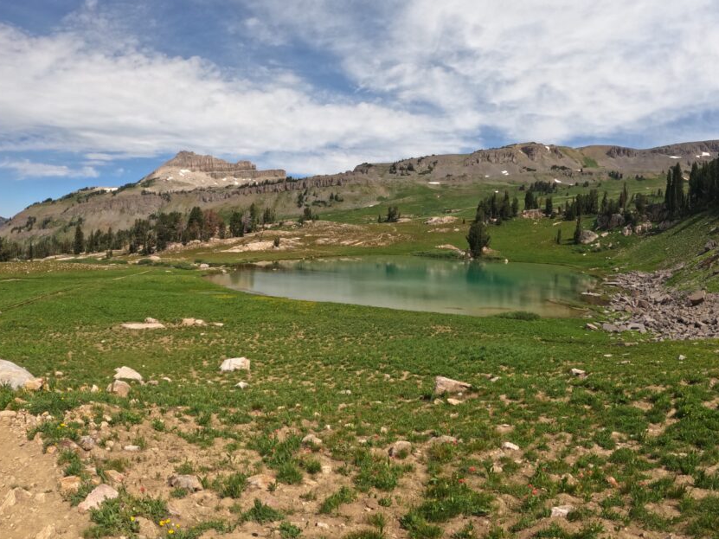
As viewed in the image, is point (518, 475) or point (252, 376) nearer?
point (518, 475)

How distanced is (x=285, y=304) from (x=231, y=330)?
1839 centimetres

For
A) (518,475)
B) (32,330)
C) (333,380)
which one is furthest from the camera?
(32,330)

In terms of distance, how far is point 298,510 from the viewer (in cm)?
1111

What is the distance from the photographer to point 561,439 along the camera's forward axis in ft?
50.4

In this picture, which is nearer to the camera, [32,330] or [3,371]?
[3,371]

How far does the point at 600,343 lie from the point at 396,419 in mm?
27788

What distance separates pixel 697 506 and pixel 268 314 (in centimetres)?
4572

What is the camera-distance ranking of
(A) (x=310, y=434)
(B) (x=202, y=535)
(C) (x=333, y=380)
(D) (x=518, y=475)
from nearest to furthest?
(B) (x=202, y=535), (D) (x=518, y=475), (A) (x=310, y=434), (C) (x=333, y=380)

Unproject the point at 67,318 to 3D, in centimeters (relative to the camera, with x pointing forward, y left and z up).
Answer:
(4501, 2993, -512)

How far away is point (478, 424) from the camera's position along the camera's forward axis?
1725 centimetres

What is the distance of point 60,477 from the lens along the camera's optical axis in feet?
36.2

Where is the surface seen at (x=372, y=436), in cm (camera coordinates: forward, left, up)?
(1650, -53, -647)

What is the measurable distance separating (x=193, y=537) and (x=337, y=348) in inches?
984

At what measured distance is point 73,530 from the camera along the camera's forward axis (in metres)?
9.13

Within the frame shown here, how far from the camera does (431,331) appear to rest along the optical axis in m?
43.0

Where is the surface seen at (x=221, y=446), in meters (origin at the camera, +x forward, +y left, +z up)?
(14.84, 4.67, -6.08)

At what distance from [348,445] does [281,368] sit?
46.7ft

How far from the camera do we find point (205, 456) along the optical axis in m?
14.0

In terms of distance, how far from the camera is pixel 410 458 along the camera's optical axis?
1442cm

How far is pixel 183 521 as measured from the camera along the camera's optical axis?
10172 mm

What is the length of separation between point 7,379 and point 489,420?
19.0 m
